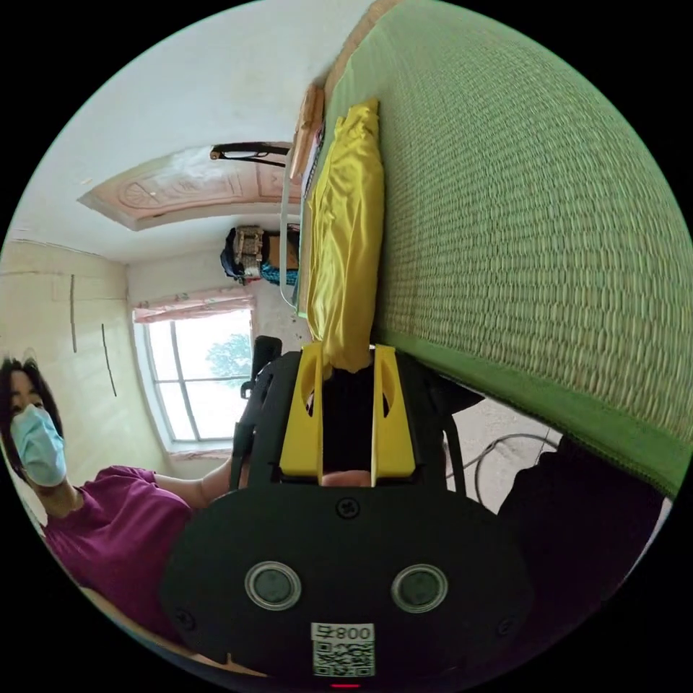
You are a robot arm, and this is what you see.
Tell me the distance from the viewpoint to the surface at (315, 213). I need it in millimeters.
434 millimeters
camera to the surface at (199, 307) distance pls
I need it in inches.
92.8 inches
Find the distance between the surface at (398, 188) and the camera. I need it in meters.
0.160 meters
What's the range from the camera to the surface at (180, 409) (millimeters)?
2728 millimeters
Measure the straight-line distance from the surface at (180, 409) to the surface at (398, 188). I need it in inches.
162.6 inches
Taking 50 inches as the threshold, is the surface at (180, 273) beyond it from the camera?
yes
